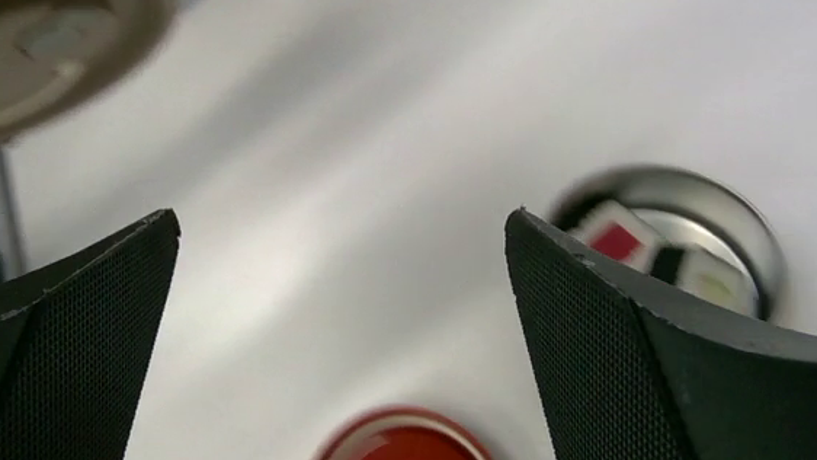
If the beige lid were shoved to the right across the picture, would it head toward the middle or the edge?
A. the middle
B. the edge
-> A
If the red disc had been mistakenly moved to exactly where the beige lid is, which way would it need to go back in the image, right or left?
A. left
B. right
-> B
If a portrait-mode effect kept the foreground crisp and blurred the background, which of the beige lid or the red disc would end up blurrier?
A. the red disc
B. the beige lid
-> A
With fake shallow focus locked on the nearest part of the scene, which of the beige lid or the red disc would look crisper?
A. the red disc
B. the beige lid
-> B
